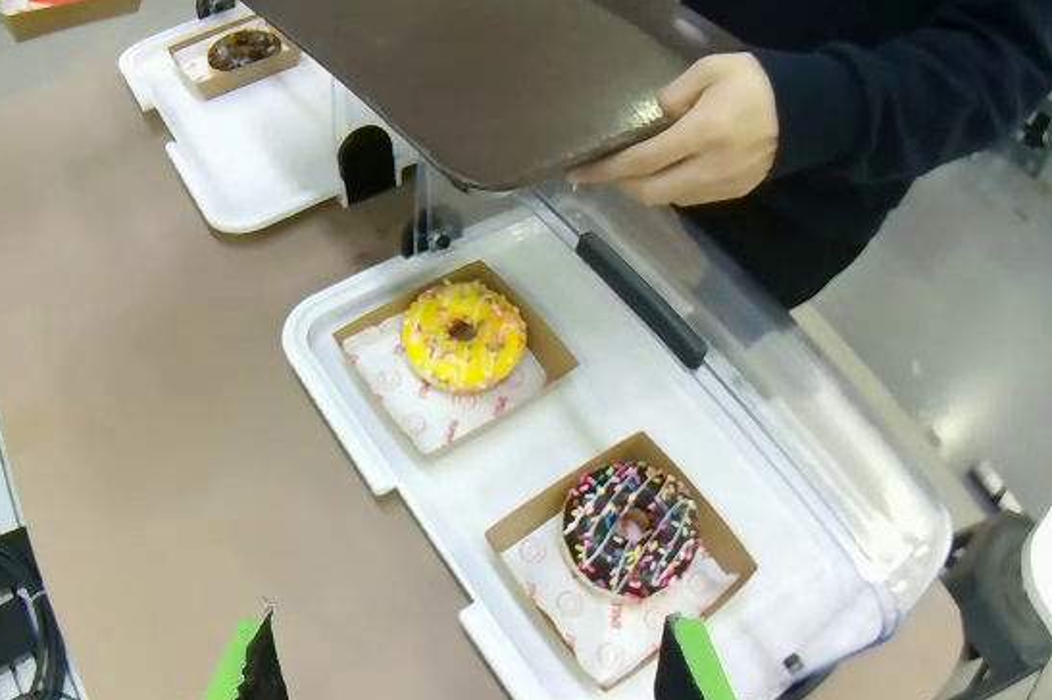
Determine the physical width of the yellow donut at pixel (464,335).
roughly 9.4cm
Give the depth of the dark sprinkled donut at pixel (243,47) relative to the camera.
Estimated at 73.1cm.
